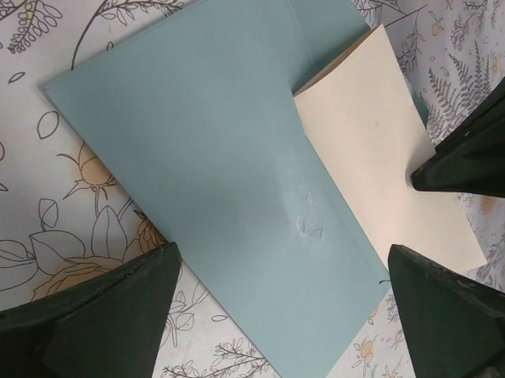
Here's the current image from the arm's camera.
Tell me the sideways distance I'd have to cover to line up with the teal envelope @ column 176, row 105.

left by 41 mm

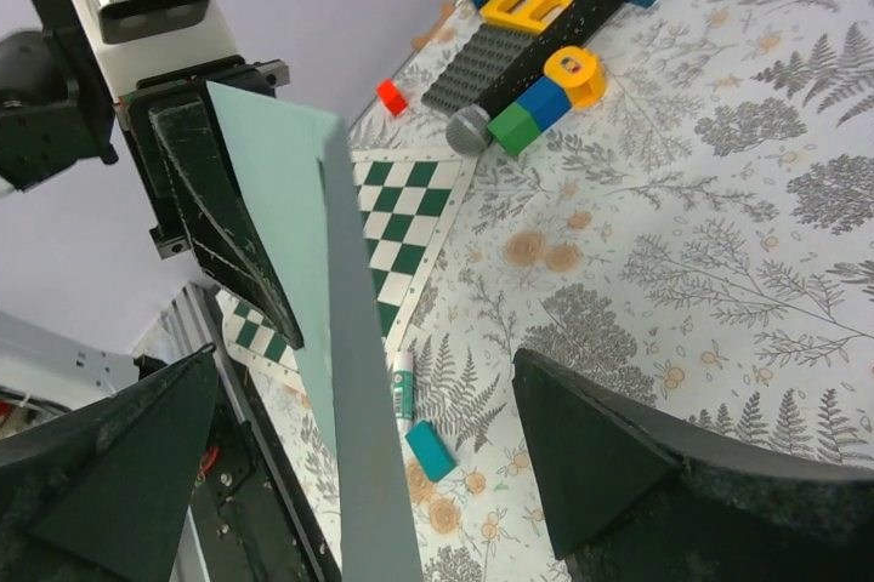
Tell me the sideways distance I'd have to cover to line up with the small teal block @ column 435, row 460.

right by 60 mm

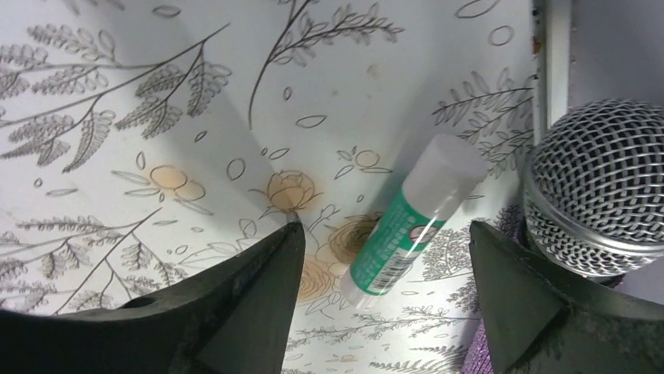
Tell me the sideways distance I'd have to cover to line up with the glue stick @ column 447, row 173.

right by 19 mm

